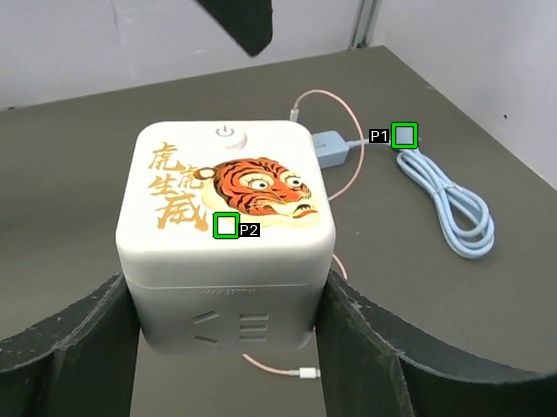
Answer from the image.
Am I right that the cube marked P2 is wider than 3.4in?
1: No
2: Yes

1

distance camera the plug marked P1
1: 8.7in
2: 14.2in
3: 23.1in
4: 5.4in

3

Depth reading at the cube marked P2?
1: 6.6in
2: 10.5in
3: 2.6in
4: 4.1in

4

